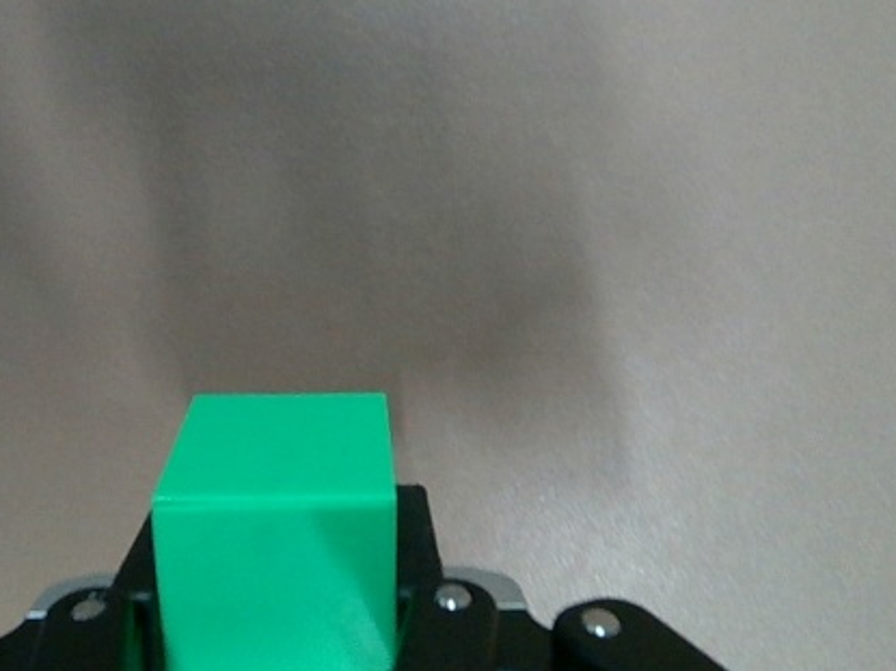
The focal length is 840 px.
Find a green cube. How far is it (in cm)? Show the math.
Location: (277, 510)
Edges: (156, 550), (396, 547)
Size in the image = √((396 − 156)² + (550 − 547)²) = 240 px
Actual size ≈ 3.4 cm
Distance = focal length × actual size / size in the image = 840 × 3.4 / 240 = 11.9 cm
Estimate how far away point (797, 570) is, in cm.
17.7
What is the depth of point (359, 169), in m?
0.195
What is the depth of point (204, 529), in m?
0.119
